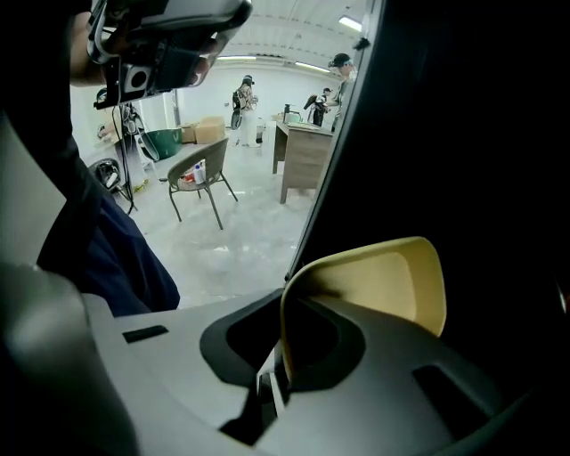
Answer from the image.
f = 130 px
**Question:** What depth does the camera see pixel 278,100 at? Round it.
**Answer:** About 391 centimeters from the camera.

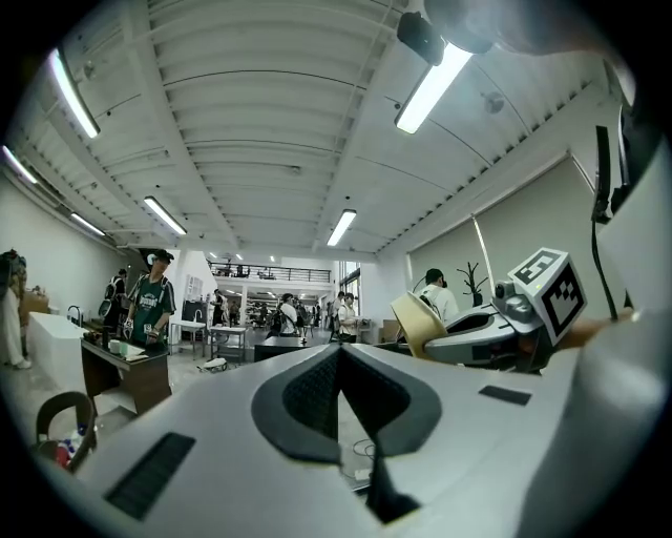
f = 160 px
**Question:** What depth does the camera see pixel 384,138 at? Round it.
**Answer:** About 132 centimeters from the camera.

